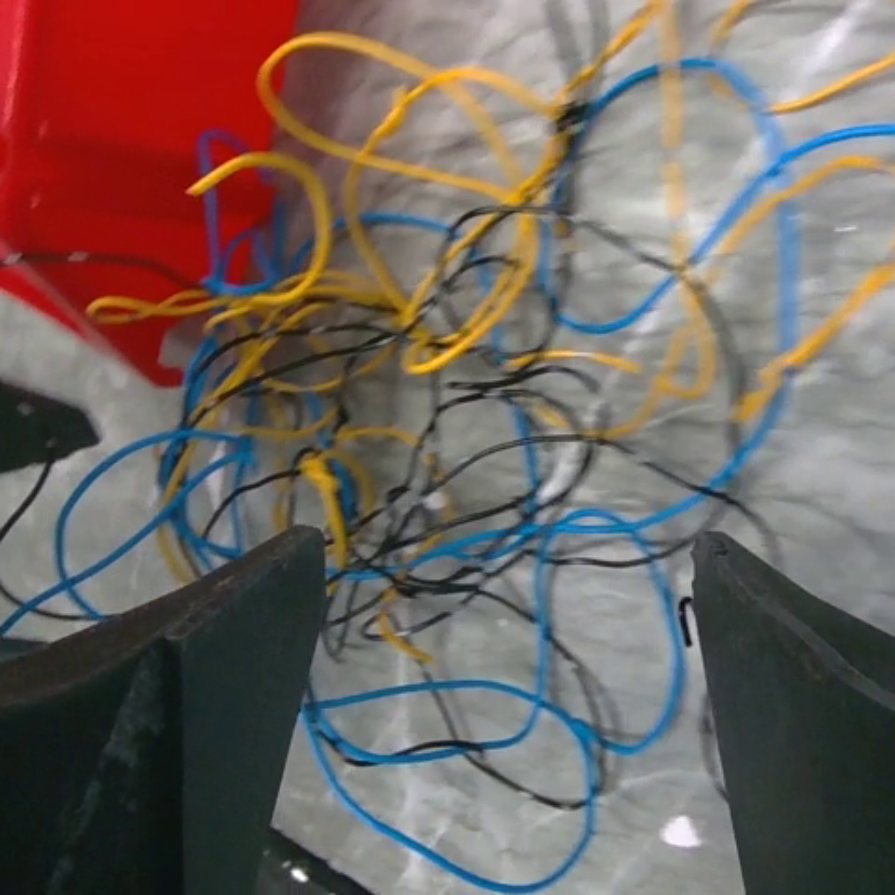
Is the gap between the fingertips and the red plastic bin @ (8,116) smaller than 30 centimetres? Yes.
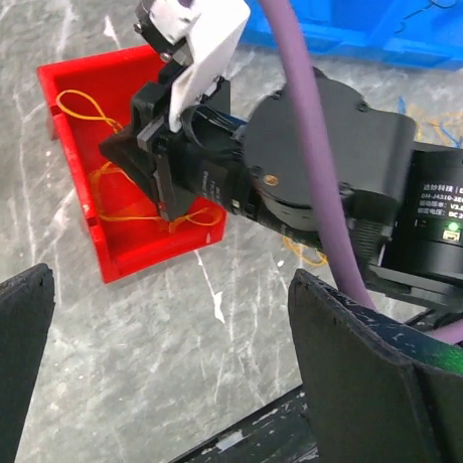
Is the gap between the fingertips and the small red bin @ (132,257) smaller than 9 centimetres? No.
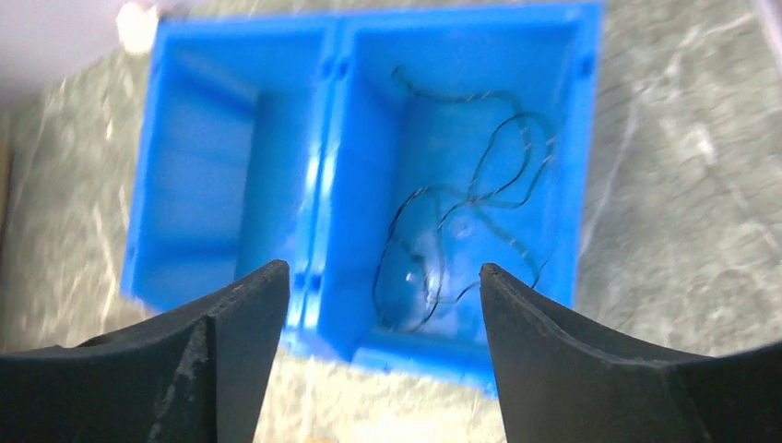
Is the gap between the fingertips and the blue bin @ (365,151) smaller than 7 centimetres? No.
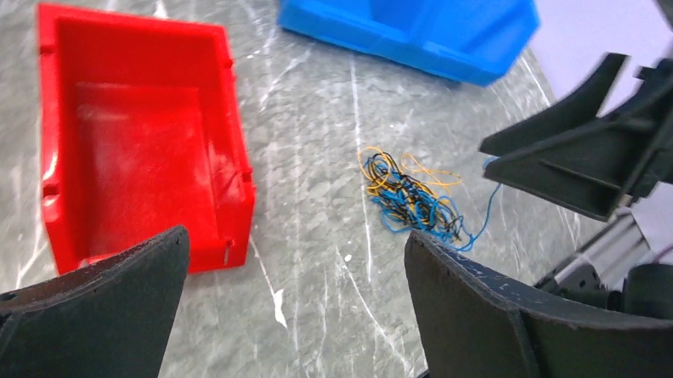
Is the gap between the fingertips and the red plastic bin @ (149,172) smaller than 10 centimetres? No.
